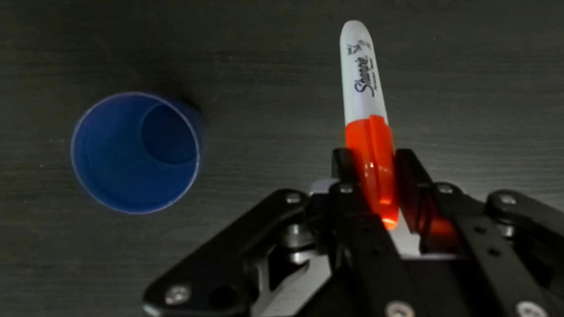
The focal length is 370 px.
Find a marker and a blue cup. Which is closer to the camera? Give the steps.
Marker: at (369, 138), depth ≈ 16.8 cm
Blue cup: at (136, 144), depth ≈ 29.4 cm
Comparison: 16.8 < 29.4
Closer: marker
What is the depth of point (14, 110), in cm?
29.3
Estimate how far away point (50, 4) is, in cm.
28.3
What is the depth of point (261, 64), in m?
0.304
